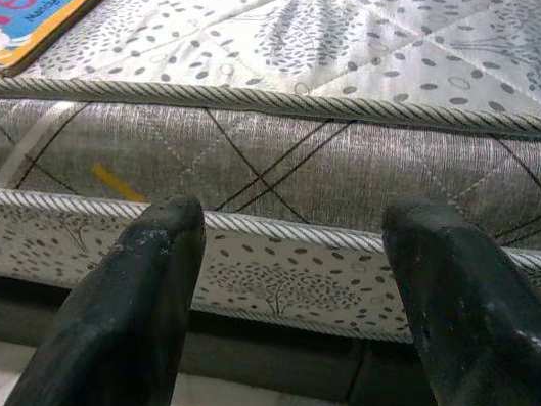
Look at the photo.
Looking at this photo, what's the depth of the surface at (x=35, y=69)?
26.2 cm.
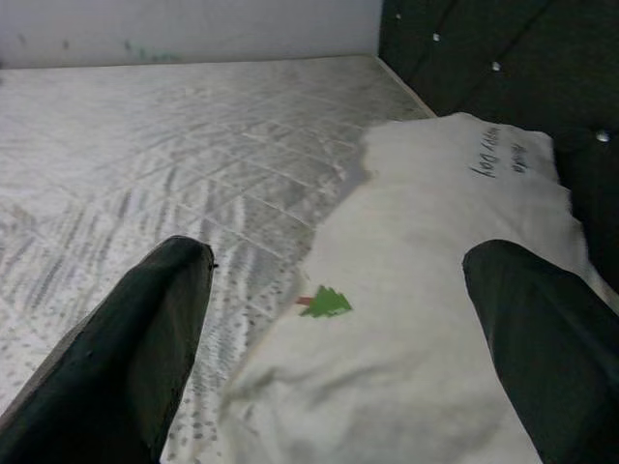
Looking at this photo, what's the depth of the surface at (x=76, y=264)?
59.3 cm.
